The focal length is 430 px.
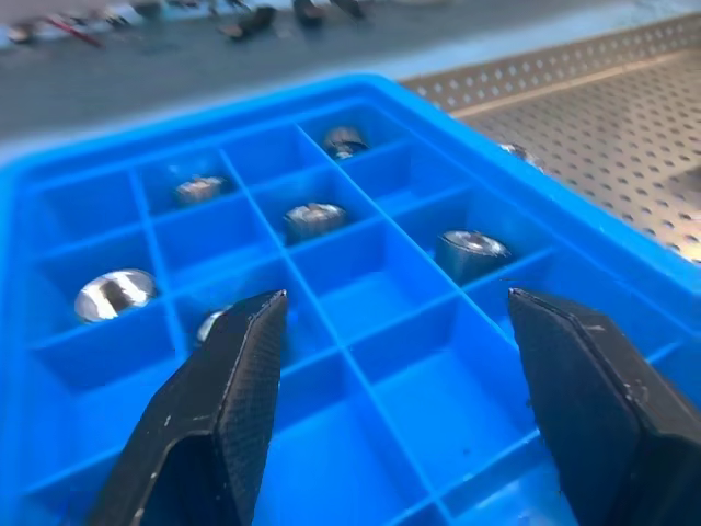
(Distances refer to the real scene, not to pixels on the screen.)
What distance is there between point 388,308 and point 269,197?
9.1cm

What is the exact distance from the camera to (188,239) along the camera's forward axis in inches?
9.01

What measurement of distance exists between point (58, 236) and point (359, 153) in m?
0.175

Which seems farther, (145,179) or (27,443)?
(145,179)

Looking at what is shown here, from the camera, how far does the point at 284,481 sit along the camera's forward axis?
0.148m

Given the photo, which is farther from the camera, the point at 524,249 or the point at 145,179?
the point at 145,179

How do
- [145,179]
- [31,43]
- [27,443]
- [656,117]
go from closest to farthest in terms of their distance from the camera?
[27,443] < [145,179] < [656,117] < [31,43]

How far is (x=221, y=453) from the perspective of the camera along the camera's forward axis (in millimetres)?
62

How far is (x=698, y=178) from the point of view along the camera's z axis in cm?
28.6

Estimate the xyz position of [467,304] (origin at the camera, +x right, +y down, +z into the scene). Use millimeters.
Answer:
(44, 15, 164)

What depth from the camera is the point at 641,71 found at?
42.5 cm

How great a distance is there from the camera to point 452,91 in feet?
1.192

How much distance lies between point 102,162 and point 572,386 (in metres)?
0.265

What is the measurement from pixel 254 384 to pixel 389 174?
7.94 inches

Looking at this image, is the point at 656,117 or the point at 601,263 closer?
the point at 601,263

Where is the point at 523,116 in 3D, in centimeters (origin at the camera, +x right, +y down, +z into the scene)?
(14.9, -12.9, 37.2)

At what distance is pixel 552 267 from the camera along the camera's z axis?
182 millimetres

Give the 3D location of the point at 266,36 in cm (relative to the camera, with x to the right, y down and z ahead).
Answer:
(-11.6, -31.5, 58.9)

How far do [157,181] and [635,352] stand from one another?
0.260 metres

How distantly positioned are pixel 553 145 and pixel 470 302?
229 mm

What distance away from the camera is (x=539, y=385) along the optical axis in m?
0.089

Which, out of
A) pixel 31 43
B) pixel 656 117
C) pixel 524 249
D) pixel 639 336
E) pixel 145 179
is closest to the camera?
pixel 639 336

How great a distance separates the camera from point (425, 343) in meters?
0.177
